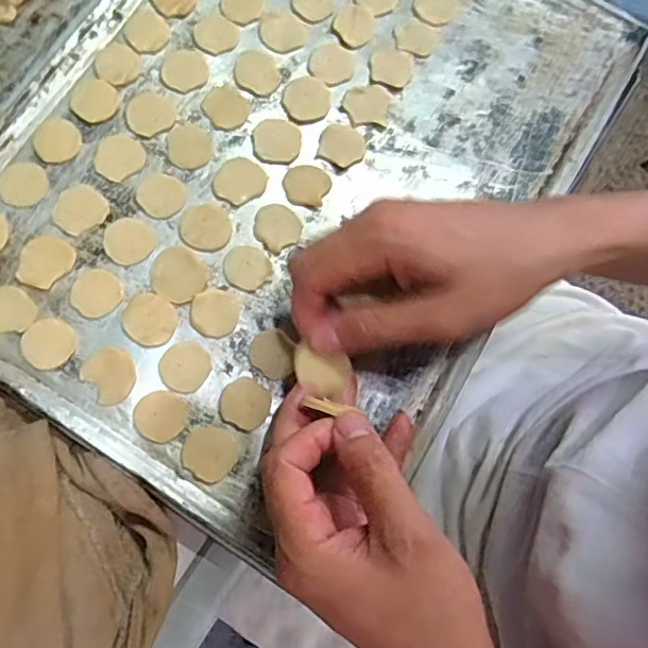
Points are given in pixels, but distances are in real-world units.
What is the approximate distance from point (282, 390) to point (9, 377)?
6.40 inches

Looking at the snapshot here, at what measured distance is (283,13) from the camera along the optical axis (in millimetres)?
424

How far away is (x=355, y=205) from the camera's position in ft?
1.311

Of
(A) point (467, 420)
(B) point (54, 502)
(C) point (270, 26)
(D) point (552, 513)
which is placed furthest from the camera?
(A) point (467, 420)

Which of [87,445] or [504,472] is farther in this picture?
[504,472]

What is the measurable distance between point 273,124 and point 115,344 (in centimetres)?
18.2

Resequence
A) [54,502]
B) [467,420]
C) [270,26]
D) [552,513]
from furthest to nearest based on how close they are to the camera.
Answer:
[467,420] > [270,26] > [552,513] > [54,502]

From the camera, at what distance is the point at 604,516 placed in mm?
334

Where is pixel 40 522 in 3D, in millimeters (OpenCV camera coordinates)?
(-158, 110, 306)

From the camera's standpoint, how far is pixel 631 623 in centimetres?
28.6

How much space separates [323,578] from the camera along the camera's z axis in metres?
0.256

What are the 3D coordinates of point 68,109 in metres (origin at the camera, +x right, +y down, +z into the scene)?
(-0.172, -0.142, 0.372)

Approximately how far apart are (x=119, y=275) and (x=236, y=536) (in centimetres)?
17.2

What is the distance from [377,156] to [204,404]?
0.204 meters

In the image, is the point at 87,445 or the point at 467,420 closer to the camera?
the point at 87,445

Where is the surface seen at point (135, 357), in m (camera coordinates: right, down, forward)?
(-0.116, 0.021, 0.345)

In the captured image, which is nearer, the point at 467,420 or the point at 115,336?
the point at 115,336

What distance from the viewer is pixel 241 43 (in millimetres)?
413

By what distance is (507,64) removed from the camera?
1.478 feet

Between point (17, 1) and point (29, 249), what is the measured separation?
0.202 meters

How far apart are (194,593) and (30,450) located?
127mm

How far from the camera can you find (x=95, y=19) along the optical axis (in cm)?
39.4

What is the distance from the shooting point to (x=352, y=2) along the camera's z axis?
17.16 inches
